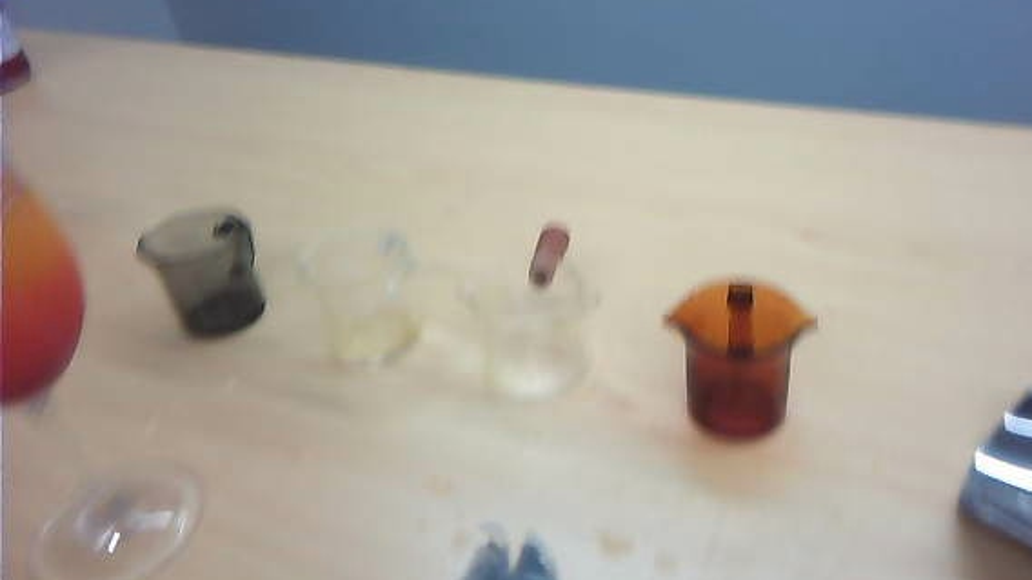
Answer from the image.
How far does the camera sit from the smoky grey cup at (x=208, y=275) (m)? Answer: about 0.478 m
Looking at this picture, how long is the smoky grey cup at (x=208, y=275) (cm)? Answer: about 8.0 cm
